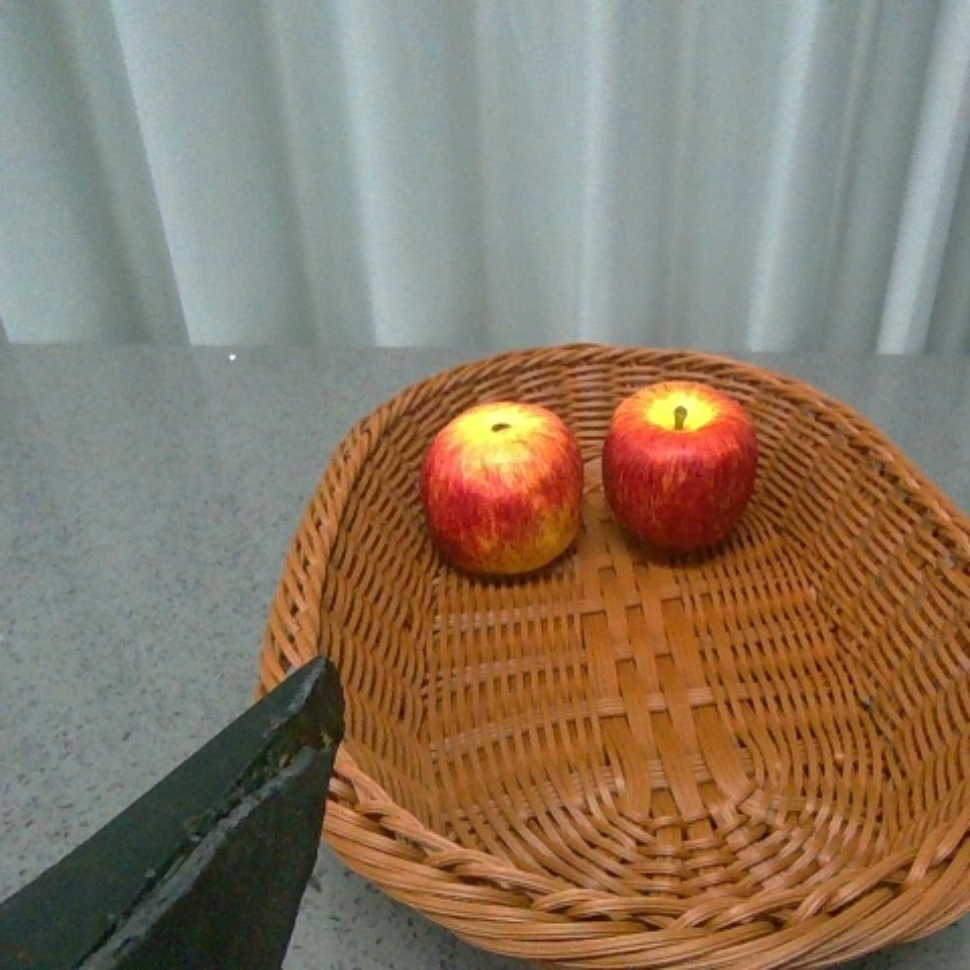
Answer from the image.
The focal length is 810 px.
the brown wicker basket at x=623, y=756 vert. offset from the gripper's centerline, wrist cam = 138 millimeters down
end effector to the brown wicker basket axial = 110 millimeters
